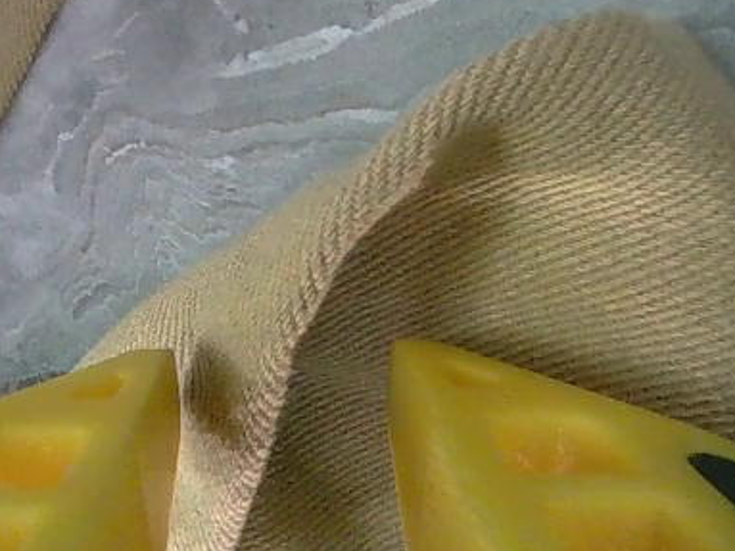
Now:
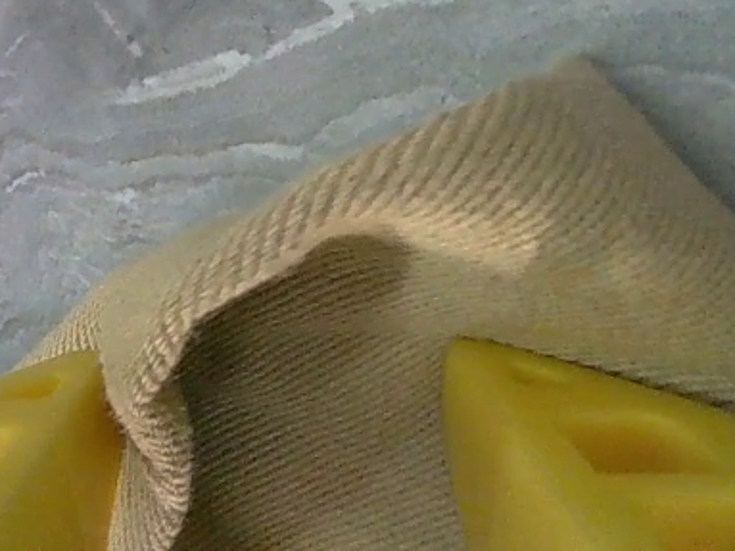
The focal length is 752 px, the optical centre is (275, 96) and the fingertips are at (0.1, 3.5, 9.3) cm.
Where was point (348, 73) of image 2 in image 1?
[442, 43]
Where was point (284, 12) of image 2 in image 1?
out of view
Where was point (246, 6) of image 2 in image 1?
out of view
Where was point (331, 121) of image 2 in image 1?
[424, 87]
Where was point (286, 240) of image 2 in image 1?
[394, 176]
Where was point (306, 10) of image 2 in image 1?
out of view
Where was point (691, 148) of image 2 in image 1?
out of view
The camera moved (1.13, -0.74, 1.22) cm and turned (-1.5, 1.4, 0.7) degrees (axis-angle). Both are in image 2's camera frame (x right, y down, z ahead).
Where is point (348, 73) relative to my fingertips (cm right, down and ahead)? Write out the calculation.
Match in image 1: (442, 43)
Lens distortion: small
With the camera's turn undone = (442, 43) rotated by (1.5, -1.4, -0.7) degrees = (422, 22)
Parallax in x = 422 − 348 = 74 px
Pixels from centre = 422 − 275 = 147 px
Depth = (focal length × move right − pixels from centre × move ahead) / parallax = (752 × 1.13 − 147 × 1.22) / 74 = (849.76 − 179.34) / 74 = 670.42 / 74 = 9.1 cm
Right of the camera = (x − centre x) × depth / focal length = (348 − 275) × 9.1 / 752 = 0.9 cm
Down from the camera = (y − centre y) × depth / focal length = (73 − 96) × 9.1 / 752 = -0.3 cm
From the fingertips = (right, down, depth) − fingertips = (0.9, -0.3, 9.1) − (0.1, 3.5, 9.3) = (0.8, -3.8, -0.2) cm
Is that point where the fingertips would close? no
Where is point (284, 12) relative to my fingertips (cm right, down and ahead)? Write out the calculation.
Match in image 1: out of view, so can't triangulate
Depth by eye ≈ 9.1 cm
Right of the camera = (x − centre x) × depth / focal length = (284 − 275) × 9.1 / 752 = 0.1 cm
Down from the camera = (y − centre y) × depth / focal length = (12 − 96) × 9.1 / 752 = -1.0 cm
From the fingertips = (right, down, depth) − fingertips = (0.1, -1.0, 9.1) − (0.1, 3.5, 9.3) = (0.0, -4.5, -0.2) cm
Is that point where the fingertips would close? no
